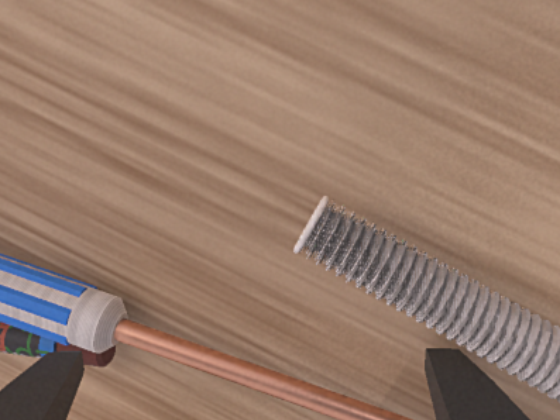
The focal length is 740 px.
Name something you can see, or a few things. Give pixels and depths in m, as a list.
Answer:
- screwdriver (107,323): 0.170 m

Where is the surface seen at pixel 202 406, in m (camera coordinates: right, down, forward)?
(-0.020, 0.051, 0.193)

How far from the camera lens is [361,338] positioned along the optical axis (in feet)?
0.53

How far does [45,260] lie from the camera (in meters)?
0.18

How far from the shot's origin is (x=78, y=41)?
0.472 ft

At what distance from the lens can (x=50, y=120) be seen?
0.515 ft

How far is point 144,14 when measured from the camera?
0.14 meters

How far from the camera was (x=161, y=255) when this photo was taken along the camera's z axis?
0.17 m

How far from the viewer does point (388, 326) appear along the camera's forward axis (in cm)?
15.7

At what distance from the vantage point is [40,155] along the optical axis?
0.16m
